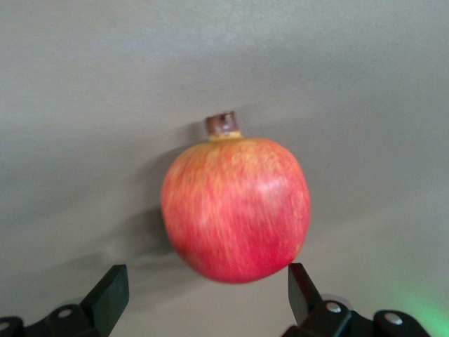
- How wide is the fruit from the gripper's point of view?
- 7.8cm.
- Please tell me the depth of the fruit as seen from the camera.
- 12.1cm.
